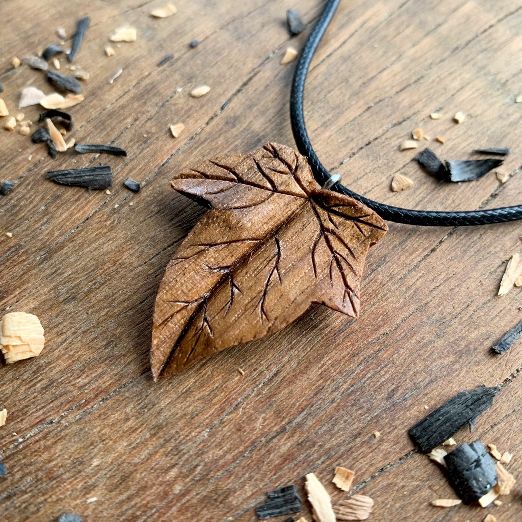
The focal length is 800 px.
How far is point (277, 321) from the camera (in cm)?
12.9
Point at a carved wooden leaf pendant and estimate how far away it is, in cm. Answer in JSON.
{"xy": [257, 255], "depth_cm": 13.3}
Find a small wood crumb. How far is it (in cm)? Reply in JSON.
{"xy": [445, 502], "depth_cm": 12.6}
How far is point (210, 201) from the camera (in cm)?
13.7
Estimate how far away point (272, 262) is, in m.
0.133
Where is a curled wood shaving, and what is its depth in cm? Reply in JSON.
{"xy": [56, 136], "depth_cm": 15.3}
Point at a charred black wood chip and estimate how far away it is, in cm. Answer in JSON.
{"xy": [451, 417], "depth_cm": 13.1}
